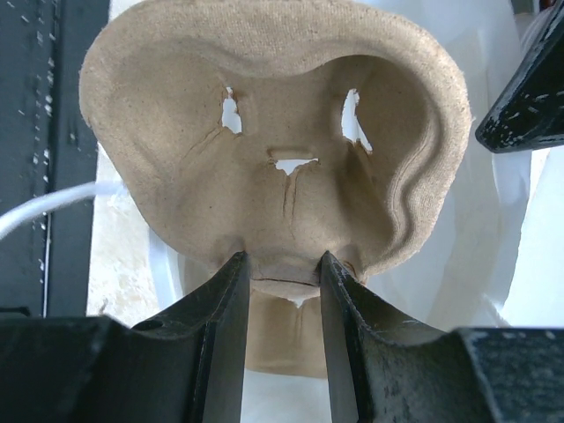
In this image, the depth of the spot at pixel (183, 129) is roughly 11.4 cm.
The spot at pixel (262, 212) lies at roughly 14.1 cm from the camera.
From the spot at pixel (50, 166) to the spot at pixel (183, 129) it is 28.9 cm.
